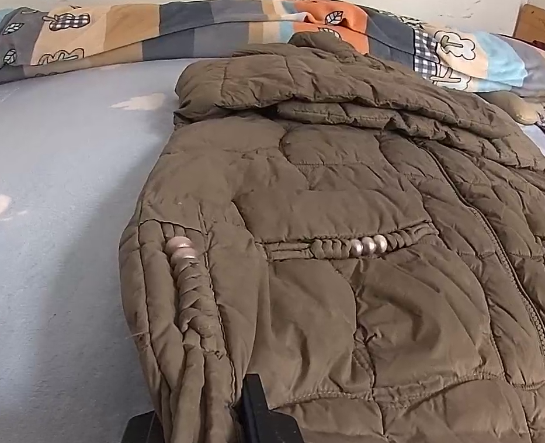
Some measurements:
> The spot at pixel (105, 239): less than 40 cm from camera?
Yep.
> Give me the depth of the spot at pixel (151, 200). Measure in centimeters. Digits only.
21.5
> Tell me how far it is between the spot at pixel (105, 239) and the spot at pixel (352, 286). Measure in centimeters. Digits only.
17.6
